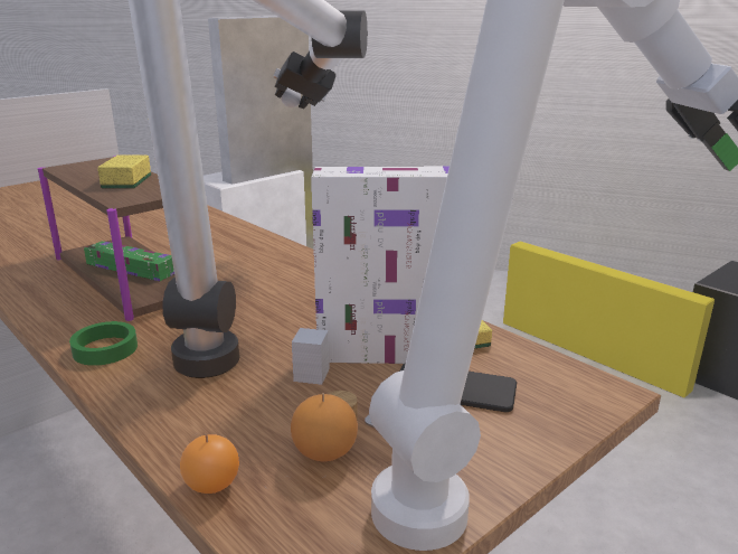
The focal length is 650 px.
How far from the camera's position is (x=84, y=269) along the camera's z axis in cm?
123.9

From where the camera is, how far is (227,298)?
90.7 cm

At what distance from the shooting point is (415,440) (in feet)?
1.87

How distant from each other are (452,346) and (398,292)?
33.9cm

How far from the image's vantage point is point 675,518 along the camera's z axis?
177.0cm

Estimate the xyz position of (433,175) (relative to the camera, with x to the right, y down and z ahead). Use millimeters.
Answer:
(83, -132, 846)

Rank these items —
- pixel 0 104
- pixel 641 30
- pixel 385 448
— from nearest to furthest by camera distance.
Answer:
pixel 641 30 < pixel 385 448 < pixel 0 104

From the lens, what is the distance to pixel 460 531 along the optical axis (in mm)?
635

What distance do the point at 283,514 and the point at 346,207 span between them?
0.39 m

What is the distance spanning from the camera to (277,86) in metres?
1.24

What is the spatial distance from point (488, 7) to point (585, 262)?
2.12 metres

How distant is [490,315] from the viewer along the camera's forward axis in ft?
9.49

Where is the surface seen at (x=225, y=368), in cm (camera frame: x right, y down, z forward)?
(-20.5, 13.1, 91.5)

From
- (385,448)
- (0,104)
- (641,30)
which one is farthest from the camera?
(0,104)

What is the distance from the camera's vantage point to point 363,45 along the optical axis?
1.07 m

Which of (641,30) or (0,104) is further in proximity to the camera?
(0,104)

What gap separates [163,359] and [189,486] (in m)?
0.32

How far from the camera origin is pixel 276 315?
1093mm

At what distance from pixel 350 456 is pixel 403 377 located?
19.4cm

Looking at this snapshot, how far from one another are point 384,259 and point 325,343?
0.14m

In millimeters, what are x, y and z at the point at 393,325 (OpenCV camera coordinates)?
(34, 69, 923)
